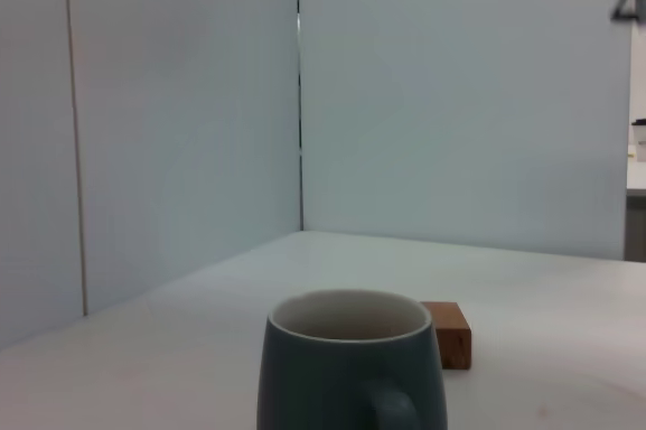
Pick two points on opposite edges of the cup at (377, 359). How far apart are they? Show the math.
Actual span ≈ 8.2 cm
Edge pixels: (262, 359), (439, 359)
Span in the image = 439 - 262 = 177 px
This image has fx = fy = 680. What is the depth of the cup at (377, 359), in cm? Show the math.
Depth = focal length · actual span / span in the image = 680 · 8.2 / 177 = 31.5 cm
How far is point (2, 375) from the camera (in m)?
0.50
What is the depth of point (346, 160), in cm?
90.9
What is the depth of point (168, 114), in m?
0.70
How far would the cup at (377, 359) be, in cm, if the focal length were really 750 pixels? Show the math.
Depth = focal length · actual span / span in the image = 750 · 8.2 / 177 = 34.7 cm
